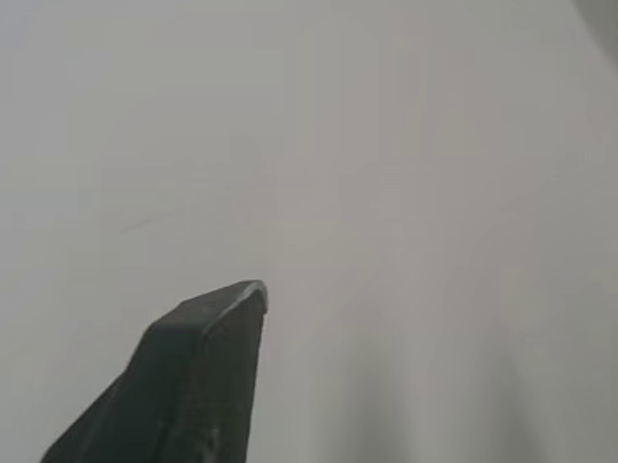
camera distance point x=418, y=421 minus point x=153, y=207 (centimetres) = -4
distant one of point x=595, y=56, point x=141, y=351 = point x=595, y=56
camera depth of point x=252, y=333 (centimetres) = 10
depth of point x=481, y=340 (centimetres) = 14
